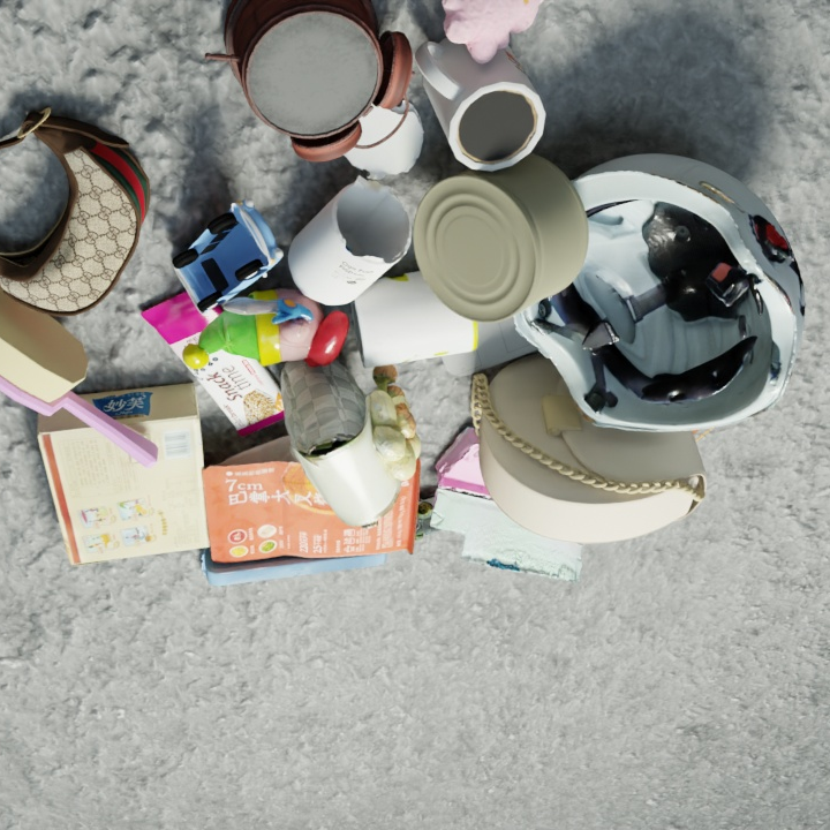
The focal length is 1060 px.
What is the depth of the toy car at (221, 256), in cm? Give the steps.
Opposite edges: (182, 284), (269, 227)
Real size ≈ 8.6 cm
Size in pixels = √((269 − 182)² + (284 − 227)²) = 104 px
Distance = focal length × real size ÷ size in pixels = 1060 × 8.6 ÷ 104 = 87.7 cm
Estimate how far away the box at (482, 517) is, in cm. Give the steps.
Opposite edges: (450, 444), (574, 580)
Real size ≈ 21.4 cm
Size in pixels = √((574 − 450)² + (580 − 444)²) = 184 px
Distance = focal length × real size ÷ size in pixels = 1060 × 21.4 ÷ 184 = 123.3 cm
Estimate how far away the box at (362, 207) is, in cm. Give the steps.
Opposite edges: (415, 109), (307, 297)
Real size ≈ 18.4 cm
Size in pixels = √((415 − 307)² + (297 − 109)²) = 217 px
Distance = focal length × real size ÷ size in pixels = 1060 × 18.4 ÷ 217 = 89.9 cm
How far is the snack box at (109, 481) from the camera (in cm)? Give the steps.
Opposite edges: (115, 390), (134, 557)
Real size ≈ 17.3 cm
Size in pixels = √((134 − 115)² + (557 − 390)²) = 168 px
Distance = focal length × real size ÷ size in pixels = 1060 × 17.3 ÷ 168 = 109.2 cm
